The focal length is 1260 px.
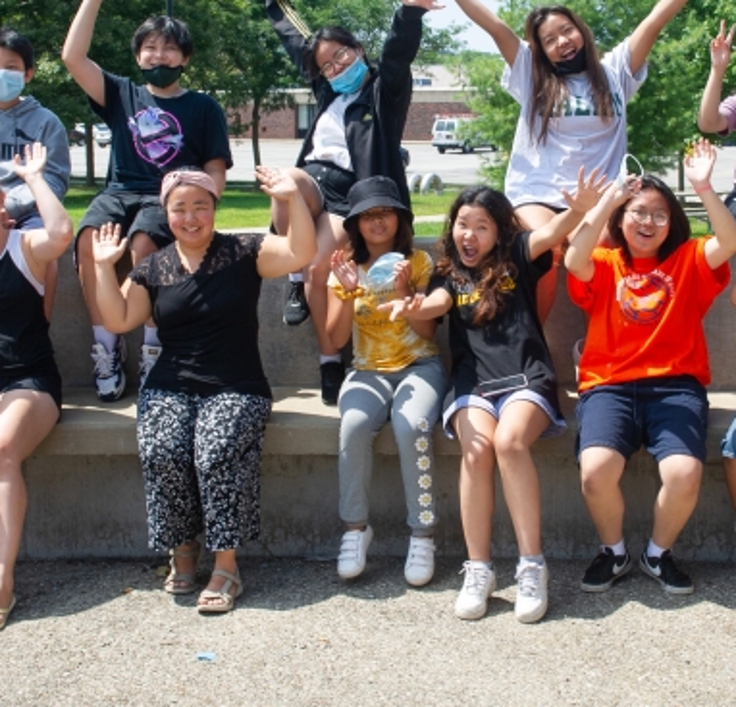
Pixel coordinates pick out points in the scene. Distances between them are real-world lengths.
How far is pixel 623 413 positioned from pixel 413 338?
912 mm

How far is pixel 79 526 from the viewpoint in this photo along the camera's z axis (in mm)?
5391

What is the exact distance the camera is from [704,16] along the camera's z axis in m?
20.4

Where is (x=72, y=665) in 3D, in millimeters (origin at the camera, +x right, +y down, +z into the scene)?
(-945, 997, 4227)

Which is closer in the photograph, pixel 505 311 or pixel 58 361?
pixel 505 311

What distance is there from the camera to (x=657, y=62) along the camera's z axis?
16.2m

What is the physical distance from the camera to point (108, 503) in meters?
5.37

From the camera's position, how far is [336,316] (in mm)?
5029

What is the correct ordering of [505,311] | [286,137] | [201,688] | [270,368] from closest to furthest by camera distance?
[201,688]
[505,311]
[270,368]
[286,137]

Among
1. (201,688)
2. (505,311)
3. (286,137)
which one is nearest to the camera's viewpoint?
(201,688)

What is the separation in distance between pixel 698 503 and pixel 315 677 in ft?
5.79

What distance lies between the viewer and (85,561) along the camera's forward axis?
5.32 metres

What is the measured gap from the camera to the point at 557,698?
382 cm

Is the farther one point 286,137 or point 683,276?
point 286,137

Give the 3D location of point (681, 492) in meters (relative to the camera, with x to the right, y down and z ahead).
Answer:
(1.12, 0.50, 4.48)

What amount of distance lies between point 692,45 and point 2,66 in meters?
13.1

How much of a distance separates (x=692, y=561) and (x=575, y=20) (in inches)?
92.8

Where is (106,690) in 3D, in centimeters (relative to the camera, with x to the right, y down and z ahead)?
(-79, 103, 402)

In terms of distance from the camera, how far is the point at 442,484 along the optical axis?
16.8ft

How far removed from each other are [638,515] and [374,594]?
112 centimetres

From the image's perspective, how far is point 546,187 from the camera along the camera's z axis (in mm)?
5393

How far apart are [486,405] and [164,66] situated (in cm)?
214

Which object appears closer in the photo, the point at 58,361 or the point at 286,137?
the point at 58,361
